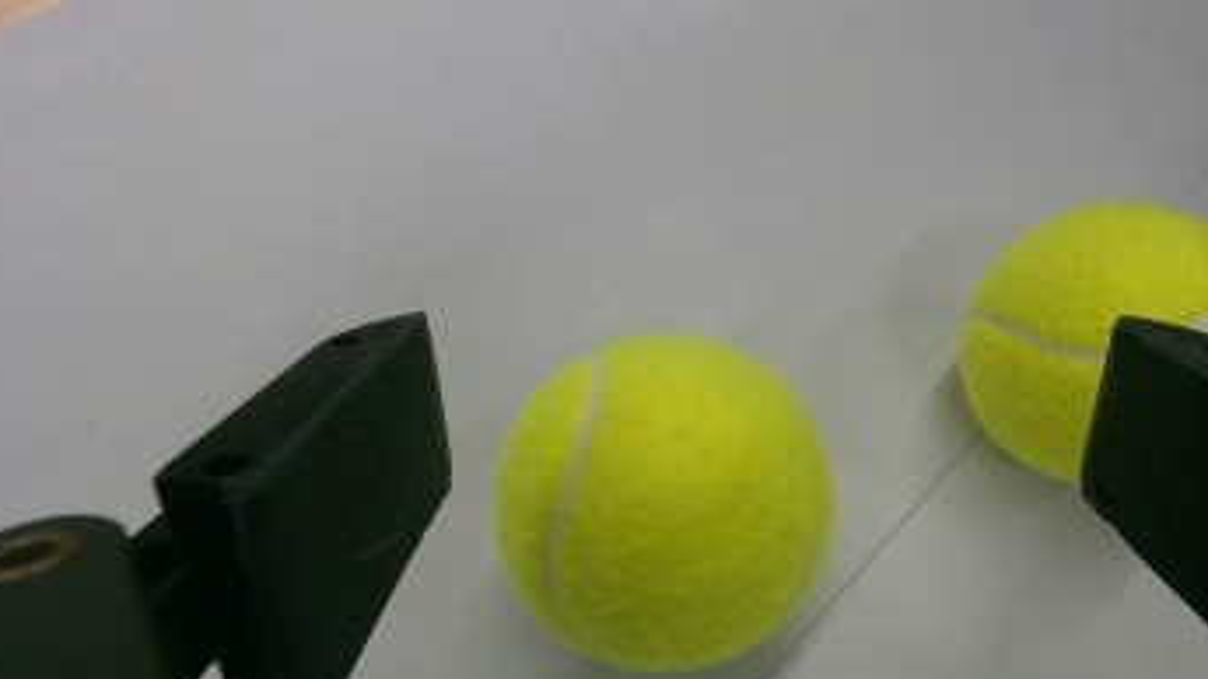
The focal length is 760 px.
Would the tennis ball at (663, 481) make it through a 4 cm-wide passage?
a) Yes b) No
b
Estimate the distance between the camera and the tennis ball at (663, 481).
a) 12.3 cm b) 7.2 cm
a
